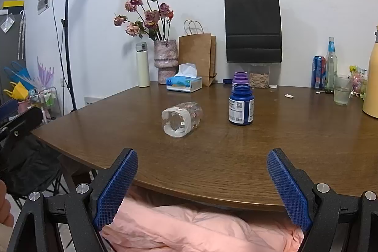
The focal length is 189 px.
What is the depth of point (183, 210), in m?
0.282
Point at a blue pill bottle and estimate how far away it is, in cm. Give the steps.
Pixel: (240, 105)
Edges: (240, 125), (241, 83)
Size in pixels = sqrt((241 - 240)**2 + (125 - 83)**2) = 42 px
Physical size ~ 10.3 cm
Depth = focal length * physical size / size in pixels = 189 * 10.3 / 42 = 46.4 cm
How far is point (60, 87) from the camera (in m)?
1.533
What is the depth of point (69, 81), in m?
0.952
